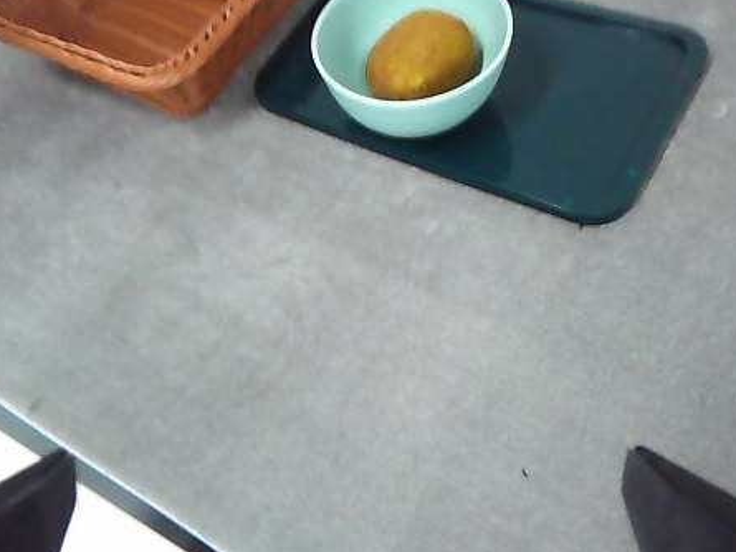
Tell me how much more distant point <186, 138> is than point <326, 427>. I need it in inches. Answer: 5.0
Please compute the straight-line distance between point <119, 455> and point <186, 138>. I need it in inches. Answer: 8.9
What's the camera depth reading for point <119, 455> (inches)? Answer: 15.7
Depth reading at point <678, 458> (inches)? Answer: 14.1
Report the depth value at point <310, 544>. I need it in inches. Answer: 14.2
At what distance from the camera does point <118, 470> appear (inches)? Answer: 15.6
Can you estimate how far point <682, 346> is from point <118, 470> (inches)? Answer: 11.9
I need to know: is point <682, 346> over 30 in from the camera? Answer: no
